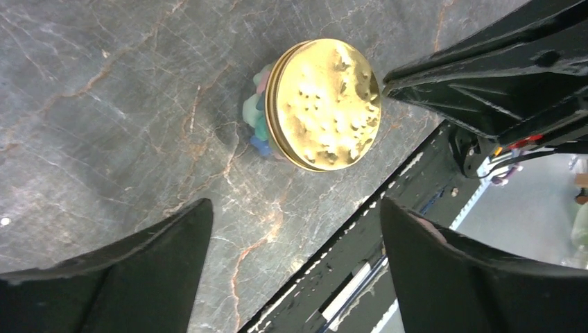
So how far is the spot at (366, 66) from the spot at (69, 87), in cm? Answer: 17.8
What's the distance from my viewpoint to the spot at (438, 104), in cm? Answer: 19.1
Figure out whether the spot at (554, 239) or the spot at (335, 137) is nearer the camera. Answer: spot at (335, 137)
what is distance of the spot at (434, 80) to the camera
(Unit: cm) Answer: 16.9
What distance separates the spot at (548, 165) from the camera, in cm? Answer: 54.9
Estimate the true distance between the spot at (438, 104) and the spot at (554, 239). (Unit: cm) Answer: 60.3
